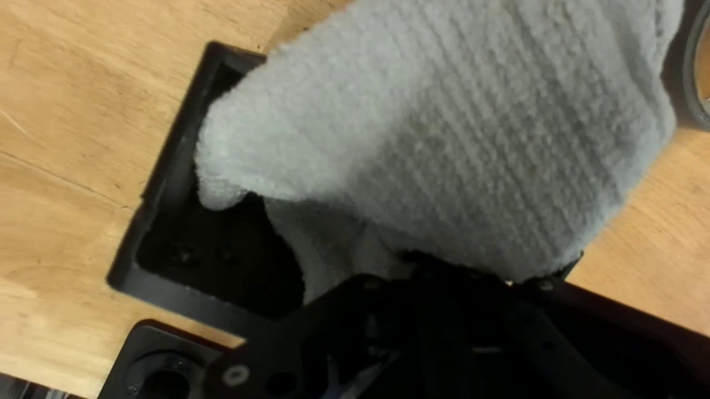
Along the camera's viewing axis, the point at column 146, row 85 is 23 centimetres out.
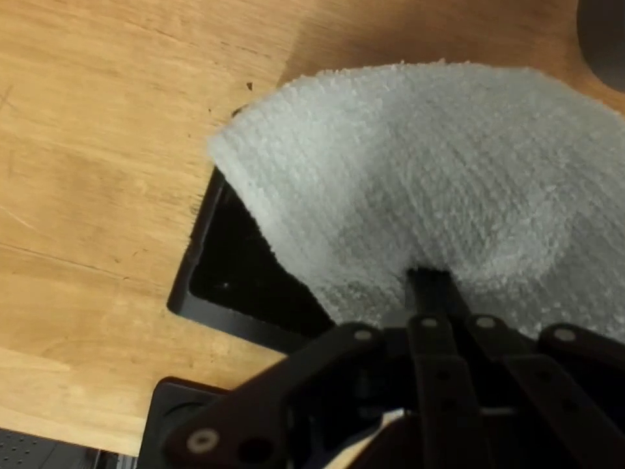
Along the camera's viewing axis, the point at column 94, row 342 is 34 centimetres out.
